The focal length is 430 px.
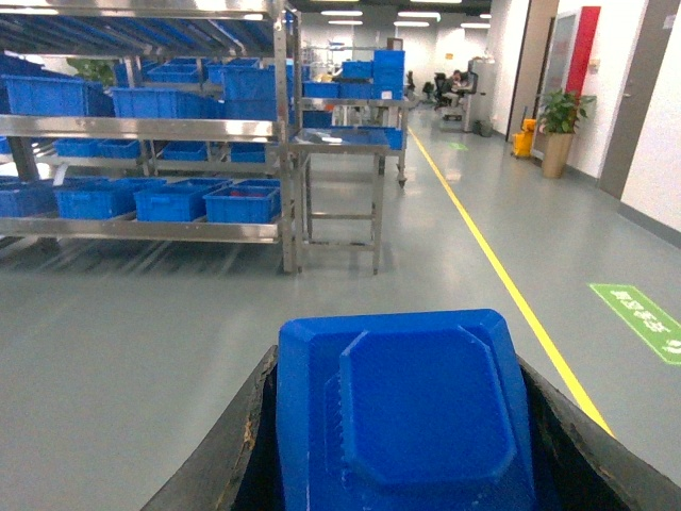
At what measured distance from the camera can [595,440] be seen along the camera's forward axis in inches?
2.64

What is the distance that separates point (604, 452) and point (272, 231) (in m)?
2.277

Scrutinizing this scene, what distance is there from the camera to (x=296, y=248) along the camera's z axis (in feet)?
8.283

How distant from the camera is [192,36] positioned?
245.2 centimetres

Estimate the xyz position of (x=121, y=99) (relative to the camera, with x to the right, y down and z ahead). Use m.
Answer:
(-1.105, -0.803, 2.084)

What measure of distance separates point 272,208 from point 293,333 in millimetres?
2359

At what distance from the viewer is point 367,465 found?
6.5cm

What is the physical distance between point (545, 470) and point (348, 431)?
0.119 ft

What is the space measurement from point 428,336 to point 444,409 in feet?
0.040

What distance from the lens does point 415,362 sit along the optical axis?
2.86 inches

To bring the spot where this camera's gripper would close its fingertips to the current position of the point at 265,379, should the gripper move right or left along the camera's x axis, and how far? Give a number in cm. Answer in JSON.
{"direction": "left", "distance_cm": 2.3}

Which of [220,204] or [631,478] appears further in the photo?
[220,204]

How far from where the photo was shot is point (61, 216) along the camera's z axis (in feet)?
7.704

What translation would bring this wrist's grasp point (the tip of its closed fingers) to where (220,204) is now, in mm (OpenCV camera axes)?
(-685, -337, 2164)

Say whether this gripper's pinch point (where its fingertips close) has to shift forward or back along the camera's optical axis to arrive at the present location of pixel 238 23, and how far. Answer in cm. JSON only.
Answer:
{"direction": "forward", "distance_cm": 206.6}

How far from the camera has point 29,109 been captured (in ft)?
6.714

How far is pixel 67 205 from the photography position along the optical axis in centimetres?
232.4

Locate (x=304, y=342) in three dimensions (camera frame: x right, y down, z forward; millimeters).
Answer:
(-8, 13, 74)

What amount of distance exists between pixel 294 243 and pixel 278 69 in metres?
0.928

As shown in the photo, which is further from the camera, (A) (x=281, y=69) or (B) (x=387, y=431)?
(A) (x=281, y=69)

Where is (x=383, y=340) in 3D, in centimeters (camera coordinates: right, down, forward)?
(0.6, 1.3, 7.3)

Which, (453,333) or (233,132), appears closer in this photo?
(453,333)

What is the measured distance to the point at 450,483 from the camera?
0.214 ft

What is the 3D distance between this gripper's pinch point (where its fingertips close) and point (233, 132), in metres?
2.150

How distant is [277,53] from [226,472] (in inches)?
88.22
